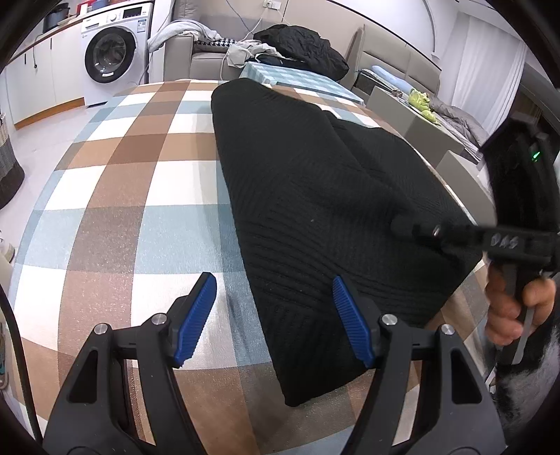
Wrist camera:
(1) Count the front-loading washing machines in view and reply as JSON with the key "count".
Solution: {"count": 1}
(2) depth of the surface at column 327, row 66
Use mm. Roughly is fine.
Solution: around 1389 mm
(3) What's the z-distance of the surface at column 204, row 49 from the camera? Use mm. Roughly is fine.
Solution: around 1256 mm
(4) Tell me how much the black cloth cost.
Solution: The photo can't show its price.
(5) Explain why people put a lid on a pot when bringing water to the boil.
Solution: A lid traps heat and steam, so the water boils sooner and uses less energy.
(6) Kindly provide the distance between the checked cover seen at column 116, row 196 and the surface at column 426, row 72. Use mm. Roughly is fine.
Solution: around 4023 mm
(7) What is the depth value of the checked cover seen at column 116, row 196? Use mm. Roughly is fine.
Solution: around 171 mm
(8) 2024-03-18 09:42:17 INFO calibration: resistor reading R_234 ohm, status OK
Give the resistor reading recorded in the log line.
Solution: R_234 ohm
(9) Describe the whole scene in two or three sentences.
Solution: A piece of black cloth lies spread over a surface with a checked pattern of brown, white and pale blue-grey, with black gripper parts in the foreground and a hand at the right. Behind it are more piles of cloth and some grey furniture. A white appliance with a round door stands at the upper left, and pale curtains hang at the upper right.
